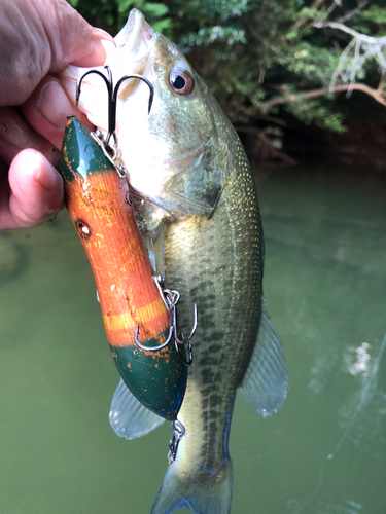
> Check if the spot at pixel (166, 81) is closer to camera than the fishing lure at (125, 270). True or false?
false
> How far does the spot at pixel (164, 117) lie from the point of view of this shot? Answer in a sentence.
In this image, the depth of the spot at pixel (164, 117) is roughly 0.228 m.
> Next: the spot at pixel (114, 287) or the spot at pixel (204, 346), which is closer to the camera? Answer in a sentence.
Of the two, the spot at pixel (114, 287) and the spot at pixel (204, 346), the one nearest the camera is the spot at pixel (114, 287).
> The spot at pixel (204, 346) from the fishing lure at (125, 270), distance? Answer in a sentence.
The direct distance between the spot at pixel (204, 346) and the fishing lure at (125, 270) works out to 0.075 m.
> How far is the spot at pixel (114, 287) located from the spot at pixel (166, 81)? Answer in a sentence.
Measured point to point, the spot at pixel (114, 287) and the spot at pixel (166, 81) are 0.098 m apart.
